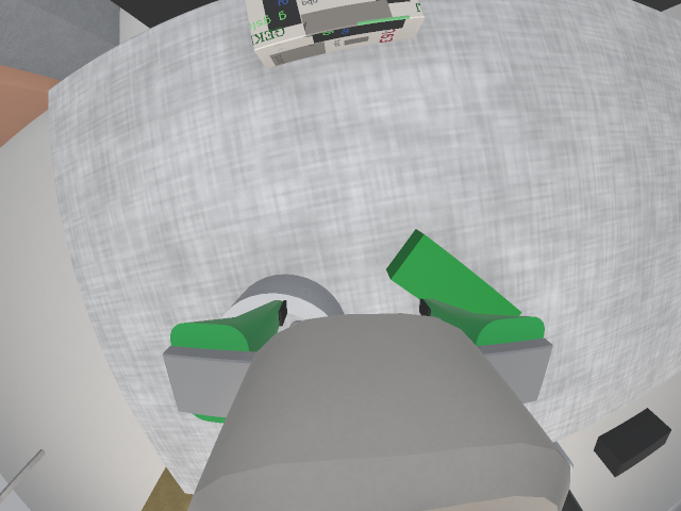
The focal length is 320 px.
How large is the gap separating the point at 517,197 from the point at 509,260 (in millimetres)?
56

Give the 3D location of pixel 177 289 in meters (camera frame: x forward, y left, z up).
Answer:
(0.267, 0.149, -0.031)

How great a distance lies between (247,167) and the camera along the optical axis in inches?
9.58

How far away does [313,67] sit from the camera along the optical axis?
225mm

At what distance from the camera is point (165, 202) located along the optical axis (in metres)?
0.250

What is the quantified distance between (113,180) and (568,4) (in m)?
0.488

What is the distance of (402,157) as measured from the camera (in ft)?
0.789

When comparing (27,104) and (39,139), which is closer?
(27,104)

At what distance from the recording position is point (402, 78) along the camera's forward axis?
226 mm

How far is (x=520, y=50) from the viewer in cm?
21.6

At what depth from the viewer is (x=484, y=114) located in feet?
0.758

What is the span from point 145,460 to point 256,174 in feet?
5.523

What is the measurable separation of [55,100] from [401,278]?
40.2 cm

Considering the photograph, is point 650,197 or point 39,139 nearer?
point 650,197

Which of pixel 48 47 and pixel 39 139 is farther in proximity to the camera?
pixel 39 139

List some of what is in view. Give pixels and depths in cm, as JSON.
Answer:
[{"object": "box", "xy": [327, 26], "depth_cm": 18.2}, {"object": "block", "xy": [444, 278], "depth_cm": 23.2}]

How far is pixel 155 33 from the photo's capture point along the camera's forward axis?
214 millimetres

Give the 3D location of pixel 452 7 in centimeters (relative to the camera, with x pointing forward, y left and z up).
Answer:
(20.9, -9.7, 21.5)
